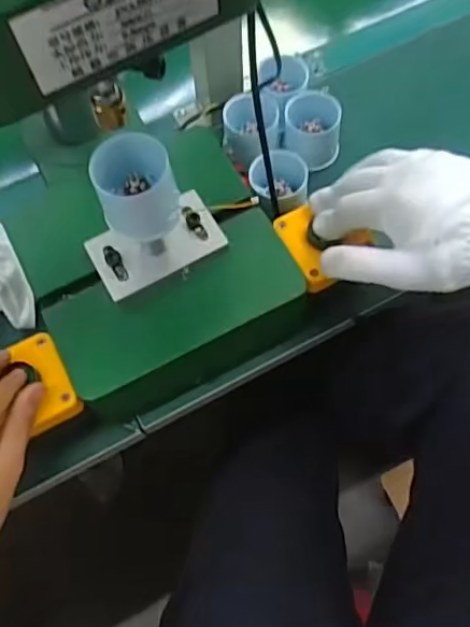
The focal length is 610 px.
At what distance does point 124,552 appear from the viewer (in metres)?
1.172

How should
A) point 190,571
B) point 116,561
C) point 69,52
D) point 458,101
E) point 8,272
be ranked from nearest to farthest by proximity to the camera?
1. point 69,52
2. point 8,272
3. point 190,571
4. point 458,101
5. point 116,561

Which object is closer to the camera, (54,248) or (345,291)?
(54,248)

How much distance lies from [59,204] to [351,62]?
1.129 feet

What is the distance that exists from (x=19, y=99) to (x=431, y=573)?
0.433m

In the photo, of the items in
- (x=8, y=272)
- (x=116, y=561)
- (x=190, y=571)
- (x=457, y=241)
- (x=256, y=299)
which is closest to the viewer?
(x=457, y=241)

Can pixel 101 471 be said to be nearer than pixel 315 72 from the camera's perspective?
No

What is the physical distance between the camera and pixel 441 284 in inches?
16.33

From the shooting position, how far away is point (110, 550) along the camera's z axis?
1.165 metres

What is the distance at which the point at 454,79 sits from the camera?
2.203 feet

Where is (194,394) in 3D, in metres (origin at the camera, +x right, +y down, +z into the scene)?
(-0.035, 0.069, 0.518)

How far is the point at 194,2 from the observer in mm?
233

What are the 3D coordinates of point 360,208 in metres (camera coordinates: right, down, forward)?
(0.089, -0.075, 0.431)

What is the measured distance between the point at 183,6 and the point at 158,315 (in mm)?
275

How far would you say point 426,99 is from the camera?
26.68 inches

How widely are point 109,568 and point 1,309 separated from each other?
2.591ft

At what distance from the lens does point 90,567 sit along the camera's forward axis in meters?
1.145

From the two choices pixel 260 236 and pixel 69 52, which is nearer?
pixel 69 52

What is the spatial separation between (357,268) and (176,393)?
0.610 ft

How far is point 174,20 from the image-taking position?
9.26 inches

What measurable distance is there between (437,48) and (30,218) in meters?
0.462

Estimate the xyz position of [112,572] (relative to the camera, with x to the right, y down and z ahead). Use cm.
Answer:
(-23.2, 49.1, 115.7)

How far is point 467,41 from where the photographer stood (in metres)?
0.658
